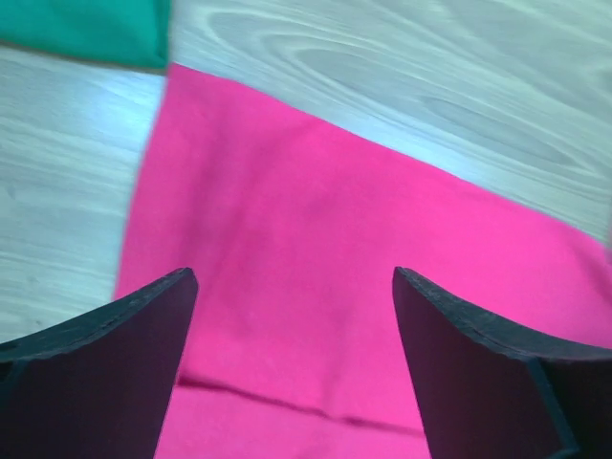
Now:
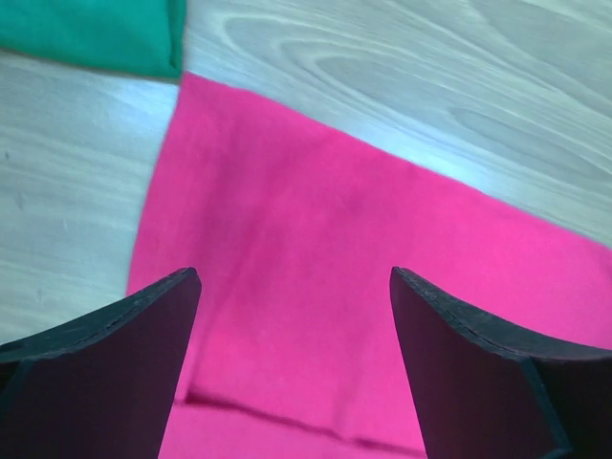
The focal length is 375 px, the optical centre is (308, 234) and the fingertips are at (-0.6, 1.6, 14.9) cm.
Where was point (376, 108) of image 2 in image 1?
[353, 97]
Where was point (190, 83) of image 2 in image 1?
[177, 74]
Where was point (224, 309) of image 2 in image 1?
[212, 294]
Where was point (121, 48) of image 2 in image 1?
[110, 39]
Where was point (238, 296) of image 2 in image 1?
[226, 281]
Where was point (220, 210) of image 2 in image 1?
[207, 197]
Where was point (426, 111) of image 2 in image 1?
[400, 100]
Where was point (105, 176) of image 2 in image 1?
[95, 164]
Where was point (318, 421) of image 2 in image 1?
[307, 401]
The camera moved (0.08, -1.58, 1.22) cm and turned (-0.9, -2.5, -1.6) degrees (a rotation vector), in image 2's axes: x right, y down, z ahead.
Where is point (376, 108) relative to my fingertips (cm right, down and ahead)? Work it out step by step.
Match in image 1: (353, 97)
Lens distortion: small
Corrected for the turn = (353, 97) rotated by (0.9, 2.5, 1.6) degrees = (374, 91)
Disparity in y = 91 - 108 = -17 px
Pixels from centre = 91 - 234 = -143 px
Depth = (focal length × move down - pixels from centre × move ahead) / disparity = (375 × (-1.58) - (-143) × 1.22) / (-17) = (-592.5 - (-174.46)) / (-17) = -418.04 / (-17) = 24.6 cm
Right of the camera = (x - centre x) × depth / focal length = (376 - 308) × 24.6 / 375 = 4.5 cm
Down from the camera = (y - centre y) × depth / focal length = (108 - 234) × 24.6 / 375 = -8.3 cm
From the fingertips = (right, down, depth) - fingertips = (4.5, -8.3, 24.6) - (-0.6, 1.6, 14.9) = (5.1, -9.9, 9.7) cm
Is that point where the fingertips would close? no
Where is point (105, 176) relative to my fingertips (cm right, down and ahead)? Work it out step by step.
Match in image 1: (95, 164)
Lens distortion: small
Corrected for the turn = (95, 164) rotated by (0.9, 2.5, 1.6) degrees = (118, 154)
Disparity in y = 154 - 176 = -22 px
Pixels from centre = 154 - 234 = -80 px
Depth = (focal length × move down - pixels from centre × move ahead) / disparity = (375 × (-1.58) - (-80) × 1.22) / (-22) = (-592.5 - (-97.6)) / (-22) = -494.9 / (-22) = 22.5 cm
Right of the camera = (x - centre x) × depth / focal length = (105 - 308) × 22.5 / 375 = -12.2 cm
Down from the camera = (y - centre y) × depth / focal length = (176 - 234) × 22.5 / 375 = -3.5 cm
From the fingertips = (right, down, depth) - fingertips = (-12.2, -3.5, 22.5) - (-0.6, 1.6, 14.9) = (-11.6, -5.1, 7.6) cm
Is that point where the fingertips would close? no
